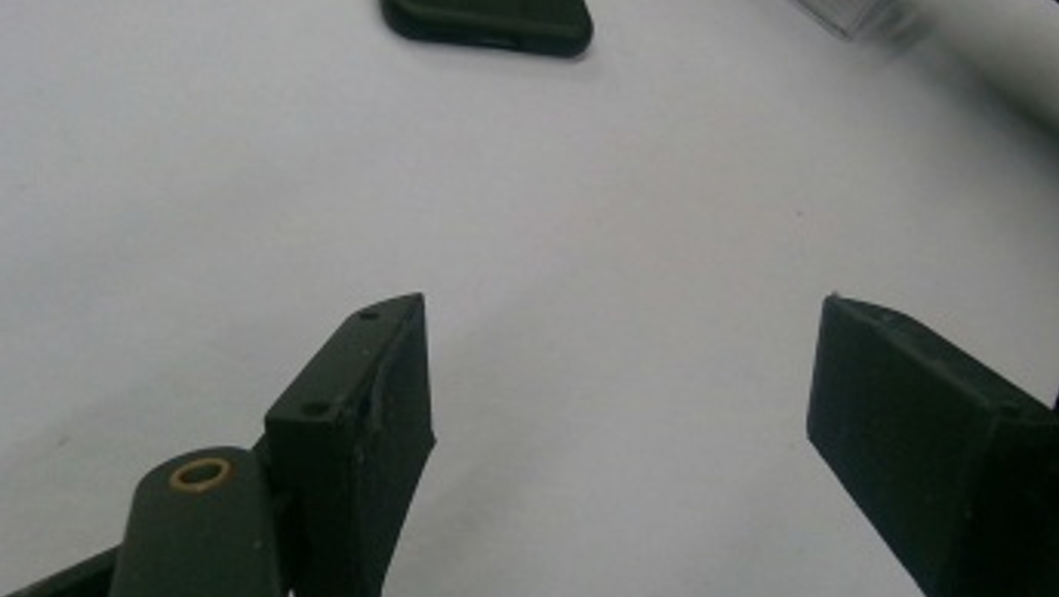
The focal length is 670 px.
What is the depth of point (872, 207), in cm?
26.1
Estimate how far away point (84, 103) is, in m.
0.172
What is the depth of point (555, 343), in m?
0.183
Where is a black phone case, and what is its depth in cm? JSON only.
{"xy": [512, 7], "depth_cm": 23.4}
